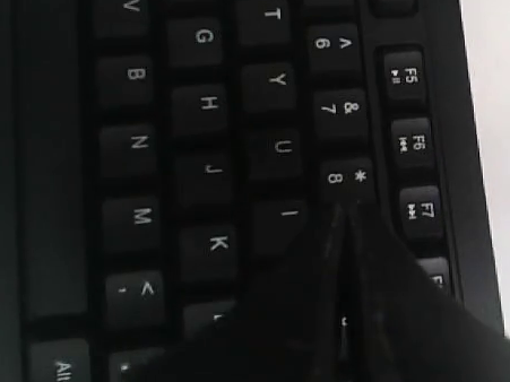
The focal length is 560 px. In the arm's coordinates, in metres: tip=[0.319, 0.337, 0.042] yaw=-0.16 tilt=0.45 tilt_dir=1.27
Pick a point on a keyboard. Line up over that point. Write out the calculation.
Keyboard: pixel (234, 54)
Going straight down, the gripper lands at: (334, 251)
Gap right in the image ≈ -0.028 m
Gap up in the image ≈ 0.053 m
Image right, in the arm's axes = (cos(yaw), sin(yaw)) = (cos(-0.16), sin(-0.16)) = (0.987, -0.159)
Image up, in the arm's axes = (-sin(yaw), cos(yaw)) = (0.159, 0.987)
Move = gap right × image right + gap up × image up = -0.028 × (0.987, -0.159) + 0.053 × (0.159, 0.987) = (-0.019, 0.057) m
Target = tip + move = (0.319, 0.337) + (-0.019, 0.057) = (0.300, 0.394) m
Distance to move = √((-0.019)² + 0.057²) = 0.060 m
Lined up to begin with (within 0.02 m)? 0.060 ≥ 0.02, so no
